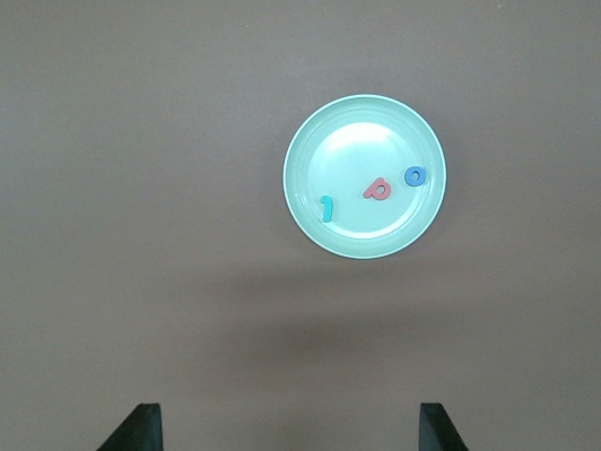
Operator: Estimate the distance that separates the spot at 99,128 and the green plate at 350,136. [centimeters] Just the number.
Robot: 31.7
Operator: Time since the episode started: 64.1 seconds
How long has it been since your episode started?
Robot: It has been 64.1 seconds since the episode started.
Operator: How far into the scene is the green plate at 350,136, counting from the camera in centimeters? Just the number.
Robot: 54.4
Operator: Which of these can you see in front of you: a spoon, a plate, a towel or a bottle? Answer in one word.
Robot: Plate
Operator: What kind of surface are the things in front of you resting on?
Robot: A plain greyish-brown surface
Operator: distance from camera to the spot at 107,139 in centimeters? Just the number.
Robot: 57.1
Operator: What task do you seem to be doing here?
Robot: Handling small toy numbers
Operator: Give the depth of the spot at 529,320 relative to the camera. [centimeters] Just the number.
Robot: 56.8
